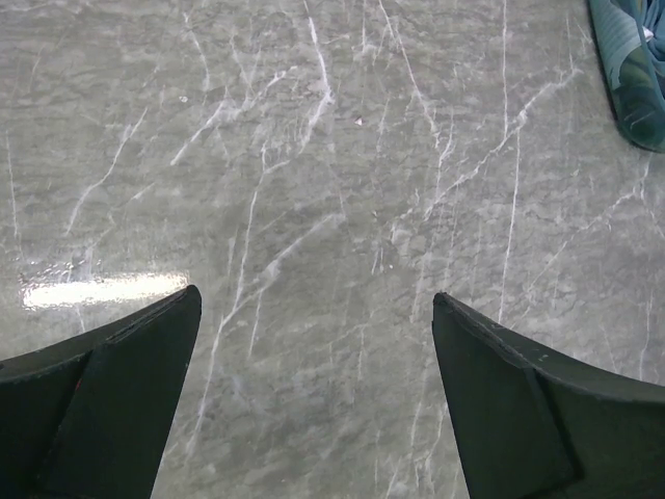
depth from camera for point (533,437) 0.075m
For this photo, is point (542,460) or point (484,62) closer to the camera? Point (542,460)
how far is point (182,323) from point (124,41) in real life 0.354m
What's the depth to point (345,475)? 0.361m
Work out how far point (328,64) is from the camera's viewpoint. 0.438m
